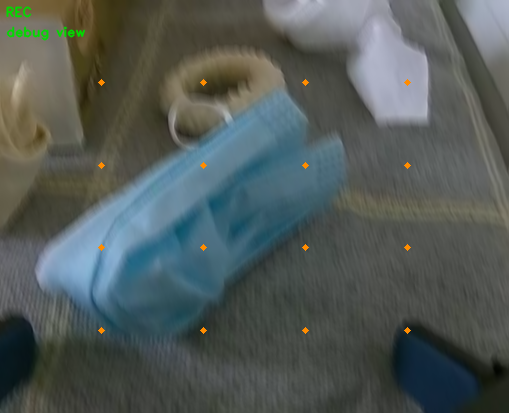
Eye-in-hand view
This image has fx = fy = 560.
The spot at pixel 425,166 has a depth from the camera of 206 mm.
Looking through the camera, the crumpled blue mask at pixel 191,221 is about 135 mm away.
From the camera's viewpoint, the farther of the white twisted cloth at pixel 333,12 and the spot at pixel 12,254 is the white twisted cloth at pixel 333,12.
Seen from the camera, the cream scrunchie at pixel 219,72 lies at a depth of 218 mm.
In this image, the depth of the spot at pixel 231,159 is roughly 140 mm.
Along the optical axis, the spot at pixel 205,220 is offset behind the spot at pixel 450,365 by 33 mm.
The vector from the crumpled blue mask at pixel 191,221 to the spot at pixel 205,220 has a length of 4 mm.
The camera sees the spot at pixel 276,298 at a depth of 164 mm.
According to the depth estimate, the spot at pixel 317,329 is 158 mm from the camera.
